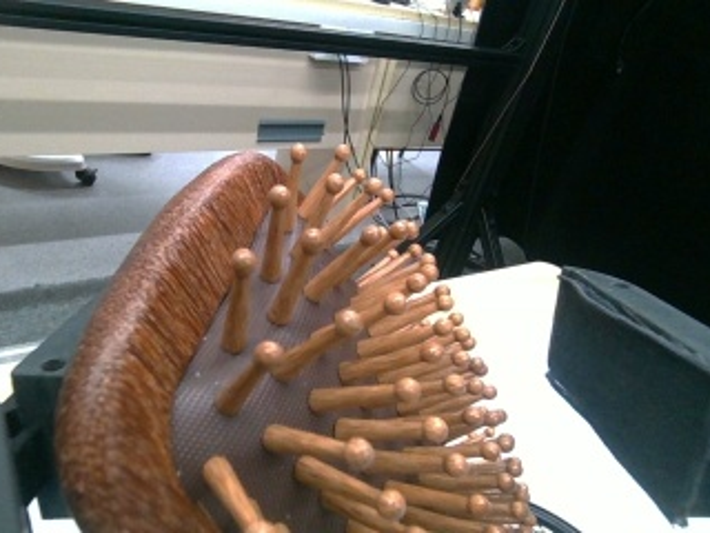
**Question:** How far does the camera sit from point (542, 136)?
**Answer:** Approximately 1.35 metres

**Question:** distance from camera to point (657, 54)?
**Answer:** Approximately 1.19 metres

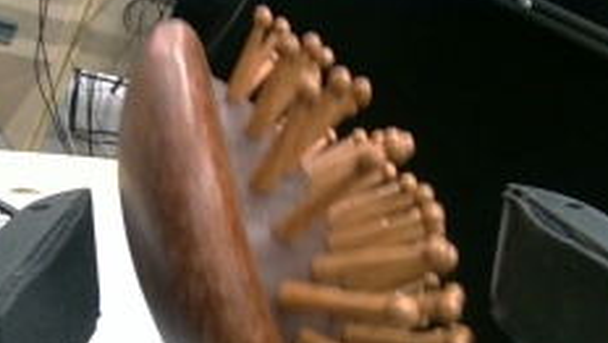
**Question:** How far does the camera sit from point (166, 6)?
**Answer:** Approximately 1.70 metres

**Question:** distance from camera to point (108, 310)?
**Answer:** Approximately 0.38 metres

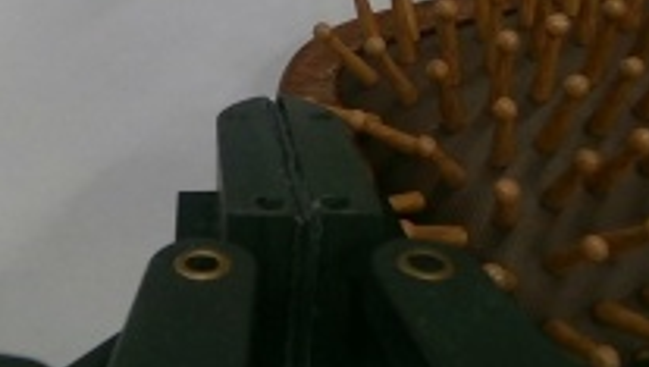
**Question:** How far does the camera sit from point (321, 334)?
**Answer:** Approximately 0.08 metres

**Question:** distance from camera to point (503, 4)?
**Answer:** Approximately 0.10 metres

